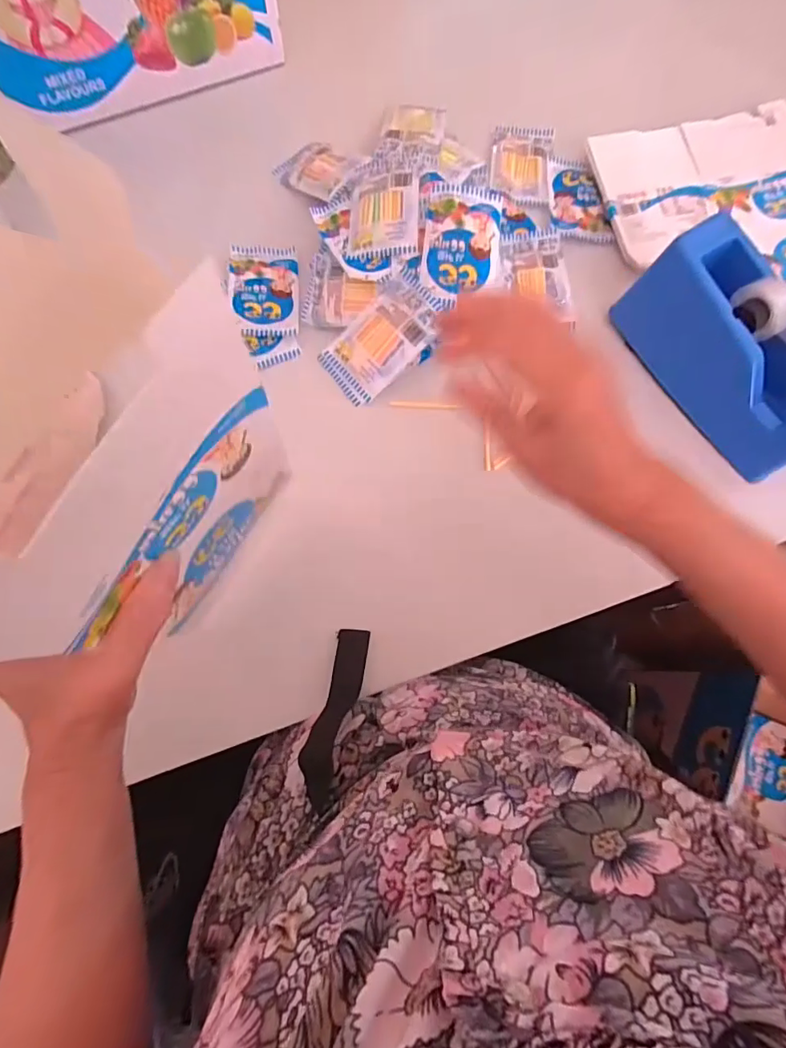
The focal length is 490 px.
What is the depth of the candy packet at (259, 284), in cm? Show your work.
Opposite edges: (260, 246), (260, 334)
Actual size ≈ 8.2 cm
Apparent size = 334 − 246 = 88 px
Depth = focal length × actual size ÷ apparent size = 490 × 8.2 ÷ 88 = 45.7 cm
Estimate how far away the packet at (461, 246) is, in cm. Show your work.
Opposite edges: (455, 184), (445, 308)
Actual size ≈ 10.8 cm
Apparent size = √((455 − 445)² + (308 − 184)²) = 124 px
Depth = focal length × actual size ÷ apparent size = 490 × 10.8 ÷ 124 = 42.7 cm
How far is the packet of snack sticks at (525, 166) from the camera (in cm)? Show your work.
Opposite edges: (521, 128), (521, 203)
Actual size ≈ 7.9 cm
Apparent size = 203 − 128 = 75 px
Depth = focal length × actual size ÷ apparent size = 490 × 7.9 ÷ 75 = 51.6 cm
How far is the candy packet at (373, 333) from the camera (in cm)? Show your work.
Opposite edges: (430, 294), (340, 389)
Actual size ≈ 11.6 cm
Apparent size = √((430 − 340)² + (389 − 294)²) = 131 px
Depth = focal length × actual size ÷ apparent size = 490 × 11.6 ÷ 131 = 43.4 cm
